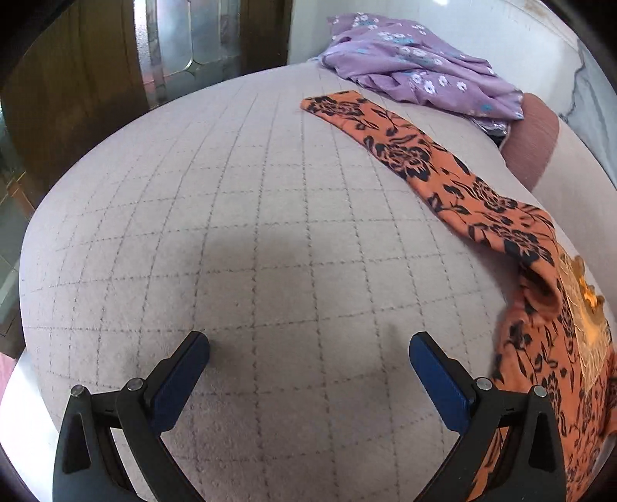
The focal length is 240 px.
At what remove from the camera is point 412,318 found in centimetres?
13.2

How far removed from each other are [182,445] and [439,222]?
0.24 m

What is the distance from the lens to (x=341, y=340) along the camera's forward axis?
0.12 metres

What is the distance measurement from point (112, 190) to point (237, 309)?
174mm

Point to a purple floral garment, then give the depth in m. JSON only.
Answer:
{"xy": [417, 73], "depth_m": 0.300}

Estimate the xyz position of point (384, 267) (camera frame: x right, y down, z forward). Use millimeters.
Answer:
(50, 3, 150)

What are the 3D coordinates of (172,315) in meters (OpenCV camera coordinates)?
(-0.074, 0.029, 0.113)

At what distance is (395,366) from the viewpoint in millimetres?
115

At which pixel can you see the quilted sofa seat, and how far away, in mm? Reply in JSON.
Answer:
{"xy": [239, 232], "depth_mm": 149}

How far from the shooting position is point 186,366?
0.08m

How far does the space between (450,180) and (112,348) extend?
32.3 cm

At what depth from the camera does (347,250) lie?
153 millimetres

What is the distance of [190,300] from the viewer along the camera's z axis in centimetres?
11.9

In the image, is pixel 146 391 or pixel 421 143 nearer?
pixel 146 391

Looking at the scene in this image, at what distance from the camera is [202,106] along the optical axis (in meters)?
0.26

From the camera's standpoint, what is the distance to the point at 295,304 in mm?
128

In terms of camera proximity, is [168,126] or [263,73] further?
[263,73]

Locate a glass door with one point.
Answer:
(193, 46)

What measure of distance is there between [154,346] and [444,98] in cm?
53.1

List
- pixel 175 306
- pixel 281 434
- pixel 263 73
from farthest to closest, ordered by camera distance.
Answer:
pixel 263 73 > pixel 175 306 > pixel 281 434
